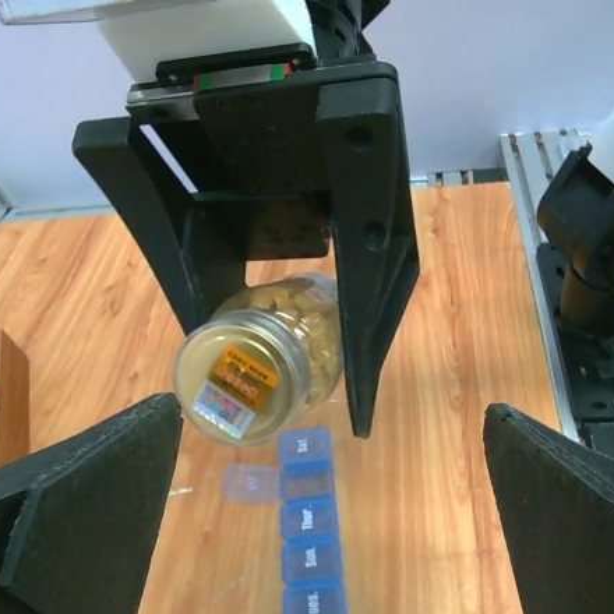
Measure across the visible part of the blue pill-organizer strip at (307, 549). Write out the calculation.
Real size ≈ 3.9 cm
Endpoints: (283, 550), (341, 548)
Apparent size = √((341 - 283)² + (550 - 548)²) = 58 px
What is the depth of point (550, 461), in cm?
10.0
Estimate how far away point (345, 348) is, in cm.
19.3
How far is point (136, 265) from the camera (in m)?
0.621
